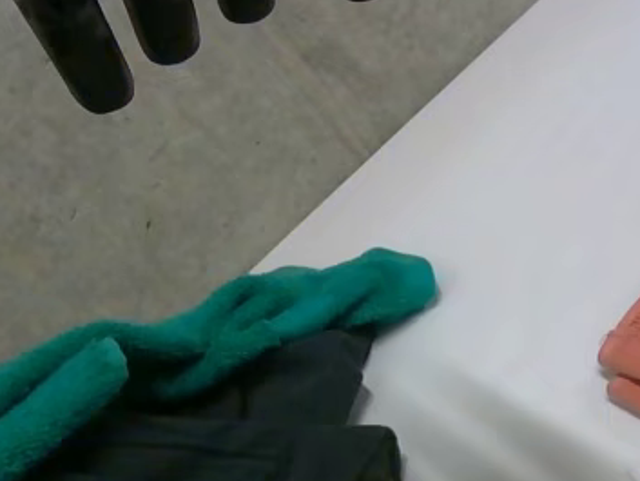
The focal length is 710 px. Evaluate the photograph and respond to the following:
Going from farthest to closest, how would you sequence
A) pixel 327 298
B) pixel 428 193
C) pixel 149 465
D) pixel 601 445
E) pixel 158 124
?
pixel 158 124 > pixel 428 193 > pixel 327 298 > pixel 149 465 > pixel 601 445

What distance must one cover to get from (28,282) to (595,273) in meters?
0.51

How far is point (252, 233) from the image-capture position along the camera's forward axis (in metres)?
0.72

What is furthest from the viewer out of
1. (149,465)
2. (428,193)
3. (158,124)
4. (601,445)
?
(158,124)

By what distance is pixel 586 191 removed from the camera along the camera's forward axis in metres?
0.39

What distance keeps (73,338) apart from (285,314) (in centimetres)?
11.1

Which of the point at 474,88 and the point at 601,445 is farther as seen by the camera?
the point at 474,88

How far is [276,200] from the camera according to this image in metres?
0.72

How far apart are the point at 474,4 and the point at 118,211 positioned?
1.399ft

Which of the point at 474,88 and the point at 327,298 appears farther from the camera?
the point at 474,88

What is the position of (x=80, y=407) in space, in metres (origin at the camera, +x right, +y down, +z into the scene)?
(-0.102, 0.072, 0.313)

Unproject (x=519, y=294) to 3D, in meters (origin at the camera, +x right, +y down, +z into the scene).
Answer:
(0.103, 0.028, 0.359)

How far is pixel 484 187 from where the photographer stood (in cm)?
48.6

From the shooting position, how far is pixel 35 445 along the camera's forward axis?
29.7 centimetres

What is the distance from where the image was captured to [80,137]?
0.66 metres

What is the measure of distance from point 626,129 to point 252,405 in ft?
0.89

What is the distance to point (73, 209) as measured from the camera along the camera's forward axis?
66.4 centimetres

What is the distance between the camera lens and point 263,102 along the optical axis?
2.316 ft

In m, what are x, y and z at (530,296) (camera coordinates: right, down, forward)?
(0.106, 0.028, 0.351)

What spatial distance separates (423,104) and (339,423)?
0.48 metres

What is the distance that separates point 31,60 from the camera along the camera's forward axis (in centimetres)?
63.7

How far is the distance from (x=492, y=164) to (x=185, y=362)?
0.26 metres

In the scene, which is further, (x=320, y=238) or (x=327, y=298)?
(x=320, y=238)
